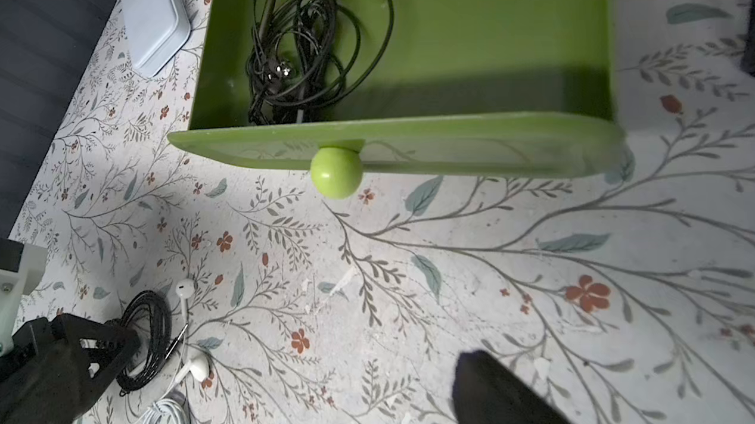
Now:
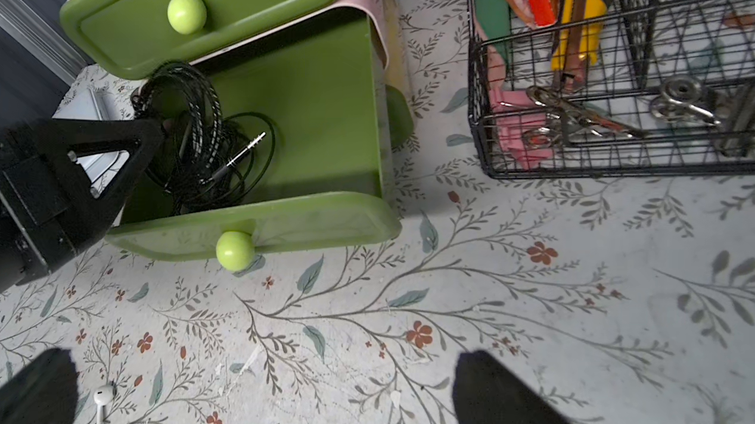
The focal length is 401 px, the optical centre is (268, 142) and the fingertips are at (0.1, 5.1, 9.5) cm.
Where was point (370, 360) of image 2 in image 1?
[507, 313]
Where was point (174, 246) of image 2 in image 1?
[255, 154]
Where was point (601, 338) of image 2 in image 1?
out of view
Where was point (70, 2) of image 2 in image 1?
out of view
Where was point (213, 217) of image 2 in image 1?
[307, 132]
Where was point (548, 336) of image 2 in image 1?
out of view
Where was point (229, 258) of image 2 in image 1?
[326, 182]
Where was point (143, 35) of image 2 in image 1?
out of view
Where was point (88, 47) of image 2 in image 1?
out of view
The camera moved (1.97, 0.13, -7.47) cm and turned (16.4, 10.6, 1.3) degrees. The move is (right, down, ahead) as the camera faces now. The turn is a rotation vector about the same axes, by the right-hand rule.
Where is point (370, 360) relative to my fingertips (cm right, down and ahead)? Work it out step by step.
Same point in image 1: (507, 313)
Lens distortion: small
Corrected for the turn = (507, 313) rotated by (-16.4, -10.6, -1.3) degrees = (452, 440)
Disparity in x = 452 - 370 = 82 px
Pixels from centre = 452 - 268 = 184 px
Depth = (focal length * move right - pixels from centre * move ahead) / disparity = (401 * 1.97 - 184 * (-7.47)) / 82 = (789.97 - (-1374.48)) / 82 = 2164.45 / 82 = 26.4 cm
Right of the camera ~ 6.7 cm
Down from the camera ~ 13.5 cm
Offset = (right, down, depth) - fingertips = (6.7, 13.5, 26.4) - (0.1, 5.1, 9.5) = (6.6, 8.4, 16.9) cm
Would the fingertips close on that exact spot? no
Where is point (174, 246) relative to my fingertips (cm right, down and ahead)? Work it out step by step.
Same point in image 1: (255, 154)
Lens distortion: small, but non-square pixels can throw off triangulation
Estimated depth ~ 27.9 cm
Right of the camera ~ -6.5 cm
Down from the camera ~ 6.8 cm
Offset = (right, down, depth) - fingertips = (-6.5, 6.8, 27.9) - (0.1, 5.1, 9.5) = (-6.6, 1.7, 18.4) cm
Would the fingertips close on that exact spot? no
